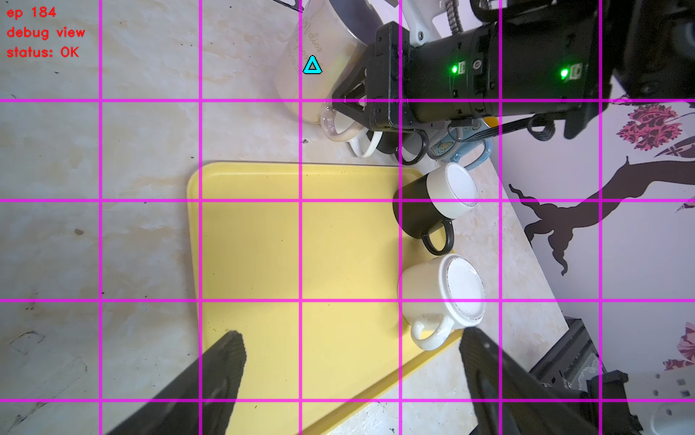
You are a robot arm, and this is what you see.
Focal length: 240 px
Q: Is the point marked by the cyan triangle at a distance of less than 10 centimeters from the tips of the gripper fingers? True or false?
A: False
